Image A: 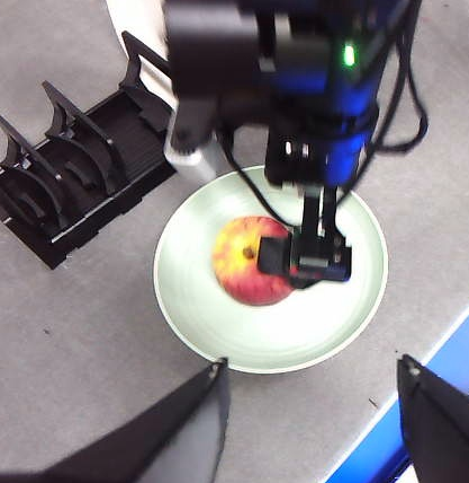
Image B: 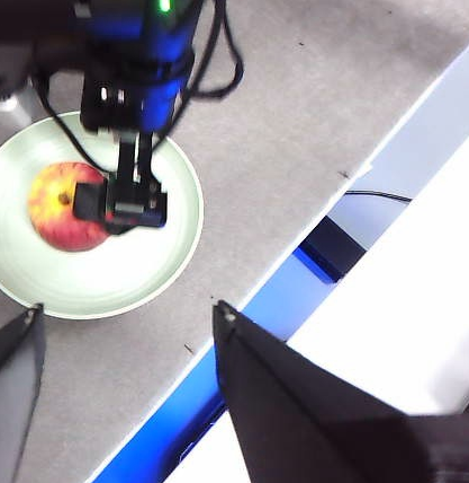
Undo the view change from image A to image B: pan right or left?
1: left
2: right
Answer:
1
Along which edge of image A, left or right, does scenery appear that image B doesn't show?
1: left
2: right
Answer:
1
